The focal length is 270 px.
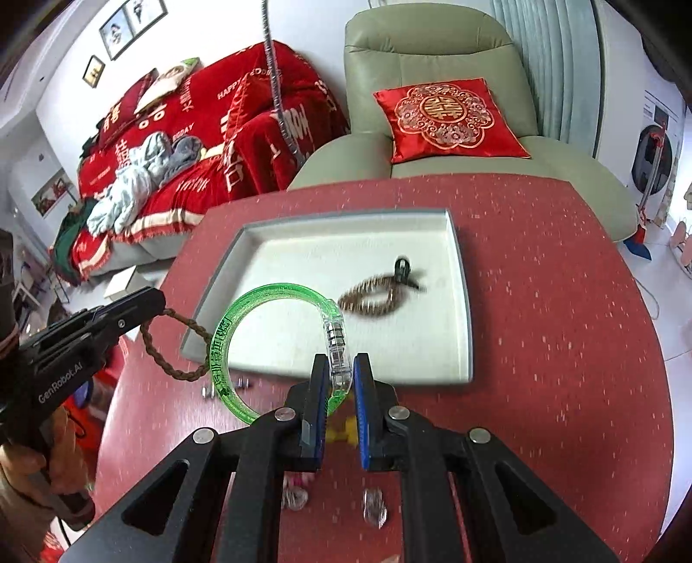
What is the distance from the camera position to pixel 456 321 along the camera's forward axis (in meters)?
0.24

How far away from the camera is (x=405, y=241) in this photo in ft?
1.05

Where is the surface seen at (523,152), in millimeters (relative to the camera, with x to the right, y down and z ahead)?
(526, -406, 537)

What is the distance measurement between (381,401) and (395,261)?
23.7cm

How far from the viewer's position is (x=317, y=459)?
0.06 meters

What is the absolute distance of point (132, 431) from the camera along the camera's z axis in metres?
0.24

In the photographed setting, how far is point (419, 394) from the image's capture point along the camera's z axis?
0.21 meters

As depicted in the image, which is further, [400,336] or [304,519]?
[400,336]

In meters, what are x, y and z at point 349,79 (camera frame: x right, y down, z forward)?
(0.043, -0.874, 0.818)

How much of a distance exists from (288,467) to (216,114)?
161.7cm

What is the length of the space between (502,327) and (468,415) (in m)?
0.10

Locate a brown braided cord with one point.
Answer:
[161, 346]

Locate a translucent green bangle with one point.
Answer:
(242,346)

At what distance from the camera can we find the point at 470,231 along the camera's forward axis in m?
0.31

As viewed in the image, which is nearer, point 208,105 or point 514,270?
point 514,270

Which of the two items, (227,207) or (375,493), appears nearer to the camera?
(375,493)

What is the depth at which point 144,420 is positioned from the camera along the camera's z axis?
9.80 inches

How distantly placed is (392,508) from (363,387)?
0.505 feet

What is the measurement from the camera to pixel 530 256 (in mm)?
265
